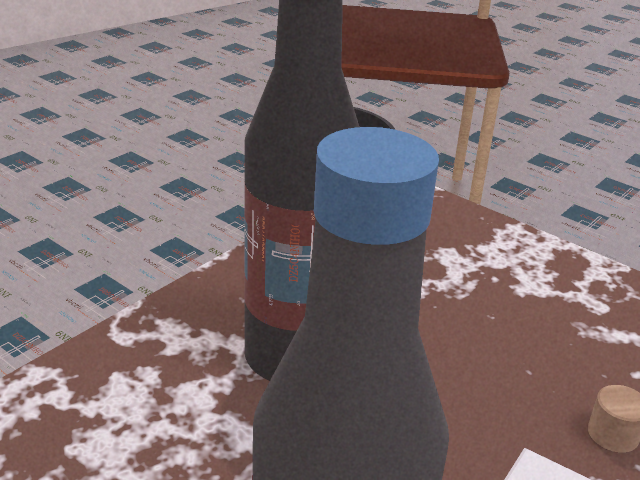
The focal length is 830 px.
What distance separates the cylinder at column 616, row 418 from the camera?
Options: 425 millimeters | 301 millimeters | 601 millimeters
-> 425 millimeters
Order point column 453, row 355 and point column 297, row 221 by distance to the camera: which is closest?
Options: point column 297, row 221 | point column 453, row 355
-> point column 297, row 221
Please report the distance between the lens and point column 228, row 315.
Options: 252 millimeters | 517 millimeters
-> 517 millimeters
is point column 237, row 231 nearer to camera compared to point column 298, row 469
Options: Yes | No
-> No
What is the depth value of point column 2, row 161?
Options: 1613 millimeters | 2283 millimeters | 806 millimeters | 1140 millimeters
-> 2283 millimeters
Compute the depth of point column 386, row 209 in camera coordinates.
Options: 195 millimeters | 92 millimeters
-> 195 millimeters
